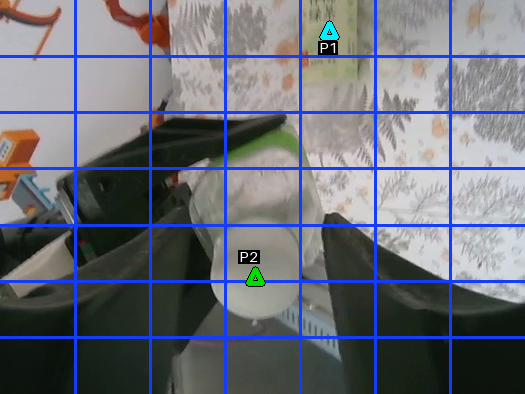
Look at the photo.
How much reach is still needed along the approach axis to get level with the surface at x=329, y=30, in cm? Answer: 27.3
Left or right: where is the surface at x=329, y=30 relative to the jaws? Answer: right
